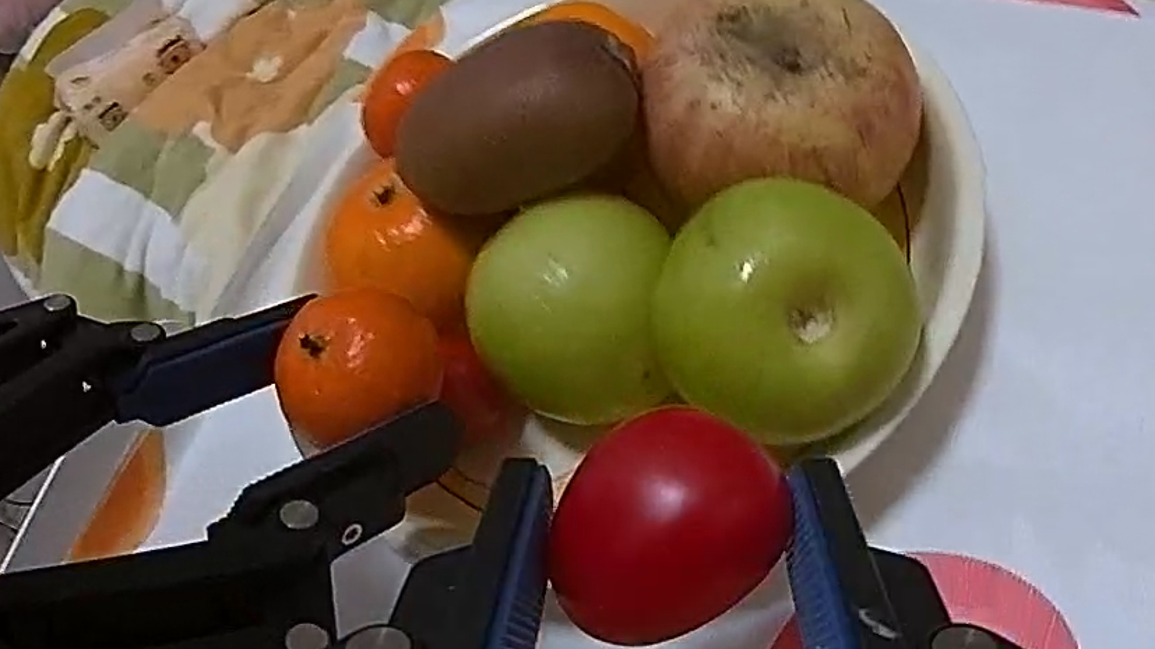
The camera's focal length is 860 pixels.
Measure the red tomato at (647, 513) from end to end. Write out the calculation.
Actual size: about 2.9 cm
Edges: (587, 453), (737, 603)
Size in pixels = sqrt((737 - 587)^2 + (603 - 453)^2) = 212 px
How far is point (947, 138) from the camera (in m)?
0.204
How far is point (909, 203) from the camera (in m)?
0.216
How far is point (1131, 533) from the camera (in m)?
0.168
